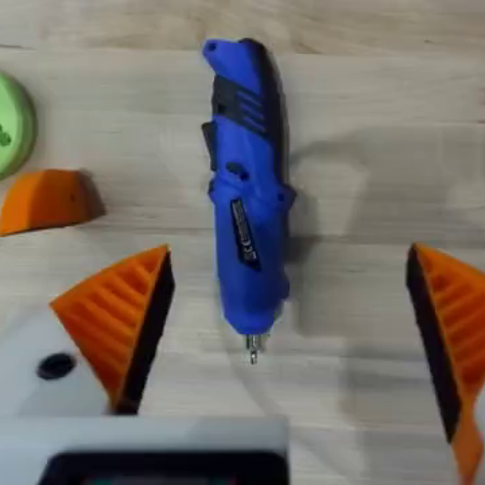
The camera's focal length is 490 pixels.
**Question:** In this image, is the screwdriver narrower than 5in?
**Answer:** yes

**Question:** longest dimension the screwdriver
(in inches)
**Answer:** 7.9

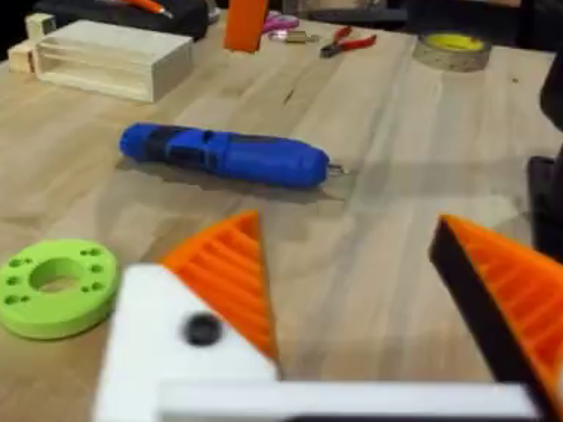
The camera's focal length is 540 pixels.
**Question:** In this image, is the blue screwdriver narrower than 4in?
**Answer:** yes

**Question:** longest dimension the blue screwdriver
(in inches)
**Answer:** 8.2

